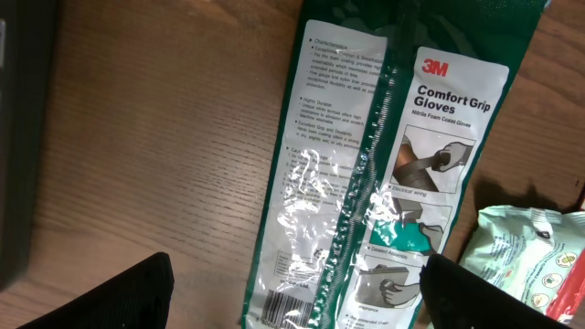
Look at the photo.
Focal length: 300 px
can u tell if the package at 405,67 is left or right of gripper Hmm, right.
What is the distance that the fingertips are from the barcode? I'd put it at 6.1 inches.
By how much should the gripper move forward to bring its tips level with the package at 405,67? 4.5 inches in the pointing direction.
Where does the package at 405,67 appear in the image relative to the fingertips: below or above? In the image, the package at 405,67 is above the fingertips.
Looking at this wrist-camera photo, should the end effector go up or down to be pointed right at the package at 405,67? The answer is up.
